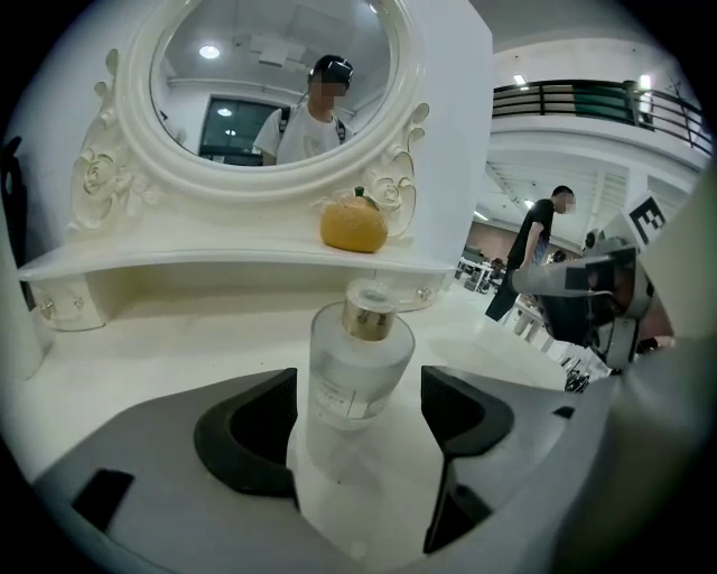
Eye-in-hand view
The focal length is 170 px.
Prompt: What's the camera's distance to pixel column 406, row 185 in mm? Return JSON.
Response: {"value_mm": 312}

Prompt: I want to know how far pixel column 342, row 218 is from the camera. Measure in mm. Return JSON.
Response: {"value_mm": 199}

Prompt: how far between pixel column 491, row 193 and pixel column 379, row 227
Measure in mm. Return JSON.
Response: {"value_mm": 4799}

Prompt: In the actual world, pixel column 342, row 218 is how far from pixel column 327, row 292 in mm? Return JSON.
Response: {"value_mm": 138}

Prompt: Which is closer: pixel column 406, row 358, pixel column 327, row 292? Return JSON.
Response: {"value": "pixel column 406, row 358"}

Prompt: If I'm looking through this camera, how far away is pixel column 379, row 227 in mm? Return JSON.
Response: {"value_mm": 218}

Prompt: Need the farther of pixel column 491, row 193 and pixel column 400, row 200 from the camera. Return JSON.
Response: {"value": "pixel column 491, row 193"}

